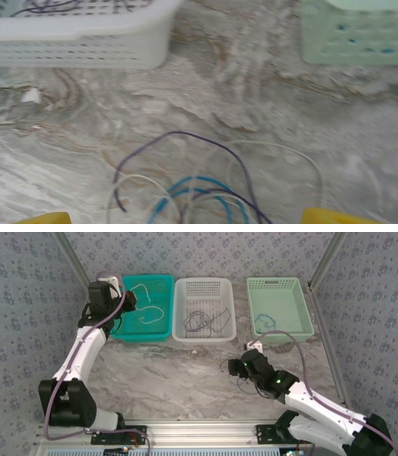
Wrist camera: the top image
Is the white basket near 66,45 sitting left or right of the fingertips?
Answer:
left
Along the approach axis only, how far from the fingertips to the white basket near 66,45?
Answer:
14.3 cm
